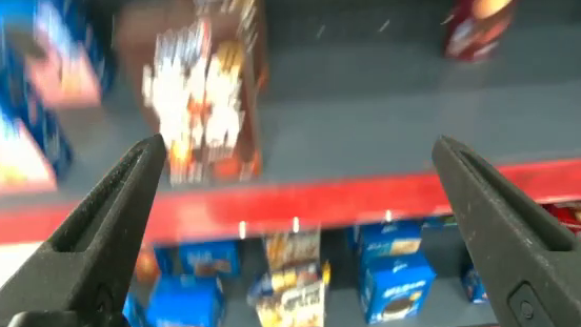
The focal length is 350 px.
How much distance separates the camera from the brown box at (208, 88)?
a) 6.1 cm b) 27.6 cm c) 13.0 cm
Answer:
b) 27.6 cm
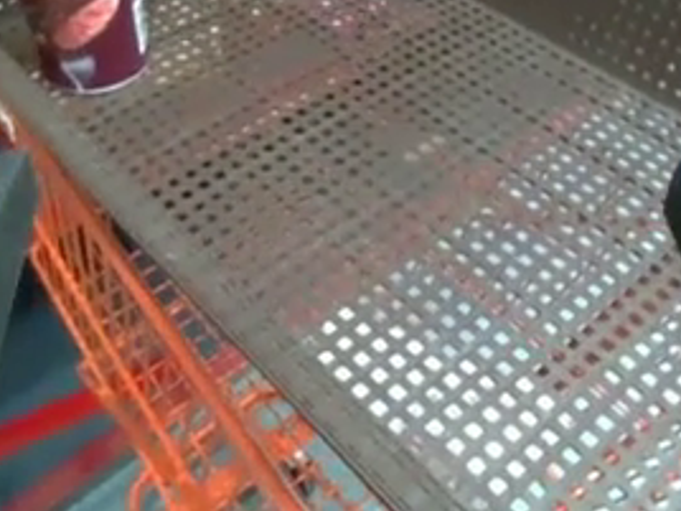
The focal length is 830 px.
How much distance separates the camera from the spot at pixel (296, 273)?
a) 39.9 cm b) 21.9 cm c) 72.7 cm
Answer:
a) 39.9 cm
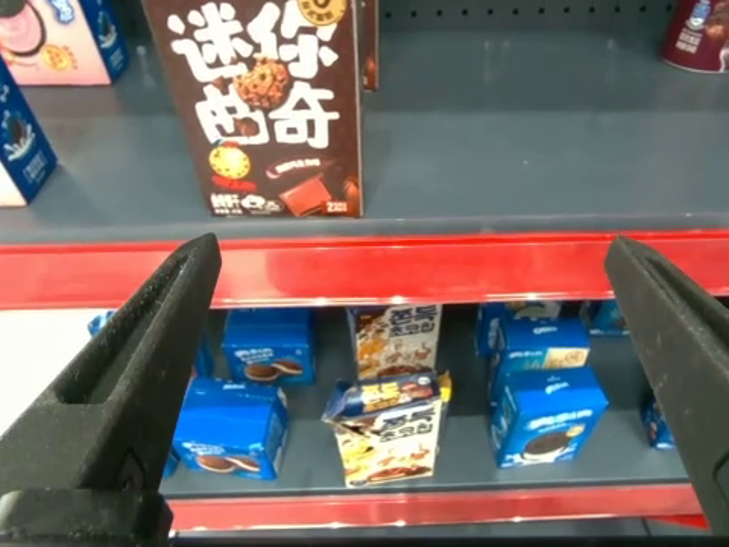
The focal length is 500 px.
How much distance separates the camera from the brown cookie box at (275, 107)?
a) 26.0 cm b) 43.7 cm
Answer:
a) 26.0 cm
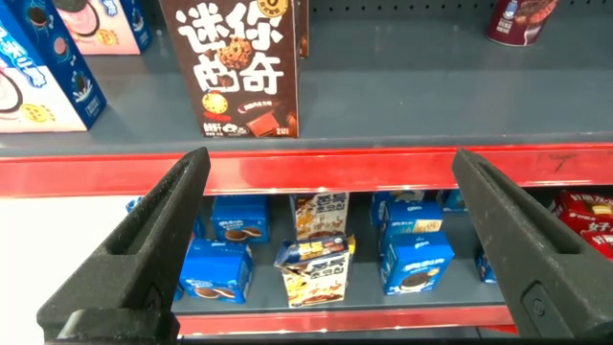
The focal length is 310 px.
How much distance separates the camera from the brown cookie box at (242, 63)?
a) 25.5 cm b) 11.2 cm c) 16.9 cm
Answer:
a) 25.5 cm
